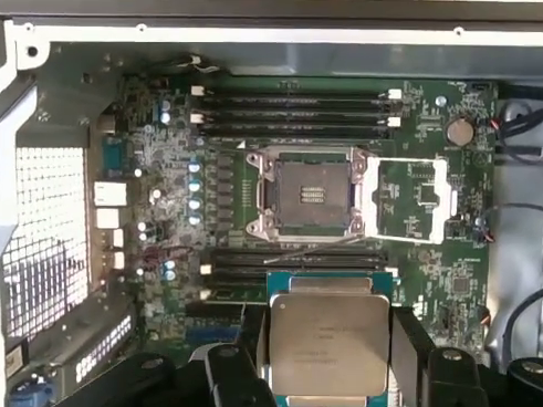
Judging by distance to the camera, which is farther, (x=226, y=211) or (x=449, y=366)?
(x=226, y=211)

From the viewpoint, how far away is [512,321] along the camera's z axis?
0.354 meters

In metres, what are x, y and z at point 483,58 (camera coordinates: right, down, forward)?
(0.130, -0.089, 0.257)

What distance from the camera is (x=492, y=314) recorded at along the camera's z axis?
36.3 cm

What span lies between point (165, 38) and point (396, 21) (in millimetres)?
101

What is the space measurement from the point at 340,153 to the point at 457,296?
0.152m

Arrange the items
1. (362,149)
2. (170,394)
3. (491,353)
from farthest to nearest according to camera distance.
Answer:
(491,353) > (362,149) > (170,394)

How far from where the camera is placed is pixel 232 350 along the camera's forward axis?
0.116m

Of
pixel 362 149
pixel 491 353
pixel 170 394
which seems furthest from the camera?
pixel 491 353

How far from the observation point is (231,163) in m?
0.344

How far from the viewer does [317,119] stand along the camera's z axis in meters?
0.337

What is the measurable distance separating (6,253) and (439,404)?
0.720 feet

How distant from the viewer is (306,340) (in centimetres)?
15.8

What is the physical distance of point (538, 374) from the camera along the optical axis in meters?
0.101

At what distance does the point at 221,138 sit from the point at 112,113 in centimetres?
8.4

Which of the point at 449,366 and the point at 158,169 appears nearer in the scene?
the point at 449,366

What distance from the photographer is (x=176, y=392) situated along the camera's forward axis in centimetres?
10.4

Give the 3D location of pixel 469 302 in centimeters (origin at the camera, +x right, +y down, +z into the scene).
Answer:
(16.2, 8.1, 35.1)

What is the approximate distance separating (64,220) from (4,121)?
92 millimetres

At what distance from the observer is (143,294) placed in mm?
365

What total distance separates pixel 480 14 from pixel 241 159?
206 mm

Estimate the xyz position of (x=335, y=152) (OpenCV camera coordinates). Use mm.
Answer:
(50, -40, 339)
